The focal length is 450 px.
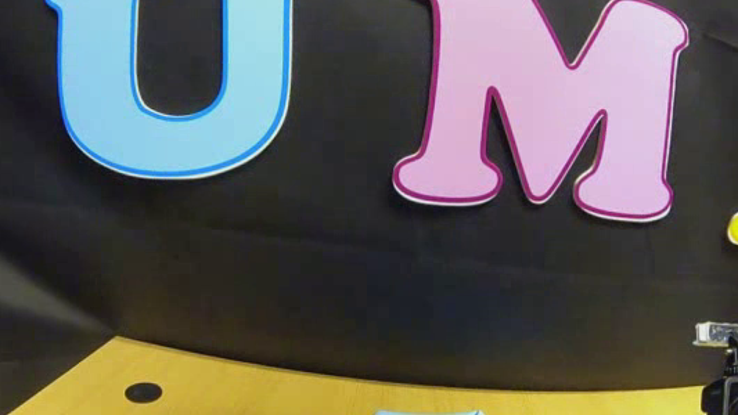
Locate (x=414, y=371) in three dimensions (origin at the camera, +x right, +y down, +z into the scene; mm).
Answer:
(68, 252, 576)

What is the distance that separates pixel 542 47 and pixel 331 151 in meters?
0.26

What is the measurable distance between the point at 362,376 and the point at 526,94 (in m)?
0.47

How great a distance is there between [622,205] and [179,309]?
1.930ft

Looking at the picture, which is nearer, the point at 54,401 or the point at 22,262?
the point at 54,401

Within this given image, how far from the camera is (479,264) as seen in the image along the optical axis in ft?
1.61

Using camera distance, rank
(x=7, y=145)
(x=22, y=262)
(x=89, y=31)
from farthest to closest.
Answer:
(x=22, y=262) → (x=7, y=145) → (x=89, y=31)

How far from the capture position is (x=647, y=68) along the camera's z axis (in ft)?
1.36

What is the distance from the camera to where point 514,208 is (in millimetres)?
465

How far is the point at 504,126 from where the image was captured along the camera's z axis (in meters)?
0.44

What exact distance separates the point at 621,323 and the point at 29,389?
946mm

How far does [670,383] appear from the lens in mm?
554

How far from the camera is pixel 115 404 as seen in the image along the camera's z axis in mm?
446

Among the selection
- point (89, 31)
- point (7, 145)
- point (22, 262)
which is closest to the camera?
point (89, 31)

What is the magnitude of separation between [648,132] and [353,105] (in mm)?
337

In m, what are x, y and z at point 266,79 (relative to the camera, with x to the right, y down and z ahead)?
(-0.098, -0.147, 0.424)

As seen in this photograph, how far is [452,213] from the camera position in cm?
46.9

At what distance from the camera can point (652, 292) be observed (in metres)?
0.50

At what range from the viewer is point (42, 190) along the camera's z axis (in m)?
0.47

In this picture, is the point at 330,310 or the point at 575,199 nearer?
the point at 575,199

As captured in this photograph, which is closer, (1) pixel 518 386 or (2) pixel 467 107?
(2) pixel 467 107

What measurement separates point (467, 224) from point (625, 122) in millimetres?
229

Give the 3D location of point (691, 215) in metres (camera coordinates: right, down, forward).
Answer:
(0.417, -0.003, 0.461)
